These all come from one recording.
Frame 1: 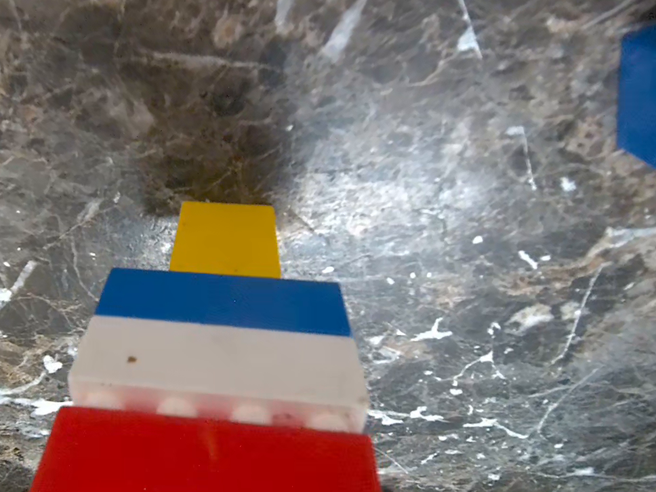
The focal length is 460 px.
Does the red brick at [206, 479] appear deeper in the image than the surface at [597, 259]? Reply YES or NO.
NO.
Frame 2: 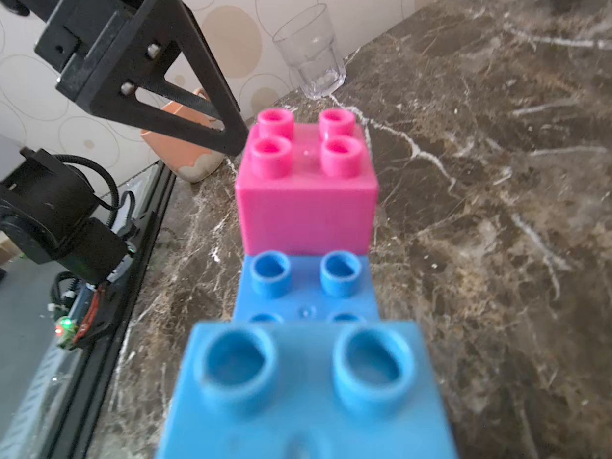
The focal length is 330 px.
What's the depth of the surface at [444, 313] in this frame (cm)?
~19.4 centimeters.
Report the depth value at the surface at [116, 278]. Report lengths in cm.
~40.7 centimeters.
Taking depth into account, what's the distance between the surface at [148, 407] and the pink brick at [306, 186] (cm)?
~26.7 centimeters.
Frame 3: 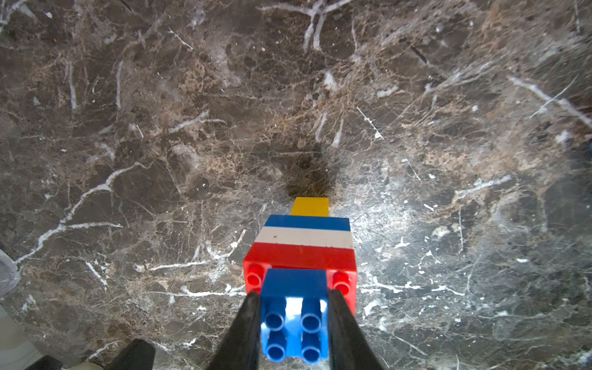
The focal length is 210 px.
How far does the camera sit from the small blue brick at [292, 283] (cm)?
~9.8 centimeters.
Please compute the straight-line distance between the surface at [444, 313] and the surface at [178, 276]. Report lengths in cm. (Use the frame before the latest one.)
~28.1 centimeters.
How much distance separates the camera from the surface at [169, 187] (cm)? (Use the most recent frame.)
~22.3 centimeters.
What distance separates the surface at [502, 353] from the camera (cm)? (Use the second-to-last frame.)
~16.6 centimeters.
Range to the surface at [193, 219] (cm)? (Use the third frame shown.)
~23.1 centimeters.
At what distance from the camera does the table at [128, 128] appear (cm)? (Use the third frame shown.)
~21.0 centimeters.
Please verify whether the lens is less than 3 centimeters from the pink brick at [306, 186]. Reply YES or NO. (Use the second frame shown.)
NO.
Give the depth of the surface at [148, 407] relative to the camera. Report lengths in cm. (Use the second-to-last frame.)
~26.2 centimeters.
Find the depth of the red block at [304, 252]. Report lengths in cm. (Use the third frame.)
~12.1 centimeters.
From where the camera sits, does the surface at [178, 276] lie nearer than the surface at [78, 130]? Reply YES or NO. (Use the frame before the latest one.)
YES.
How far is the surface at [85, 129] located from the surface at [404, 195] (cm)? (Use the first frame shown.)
~10.7 centimeters.
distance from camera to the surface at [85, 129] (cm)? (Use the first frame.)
~13.3 centimeters.
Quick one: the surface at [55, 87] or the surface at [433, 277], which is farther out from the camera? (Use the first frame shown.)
The surface at [433, 277].
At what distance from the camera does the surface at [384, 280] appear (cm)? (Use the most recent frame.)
~21.8 centimeters.
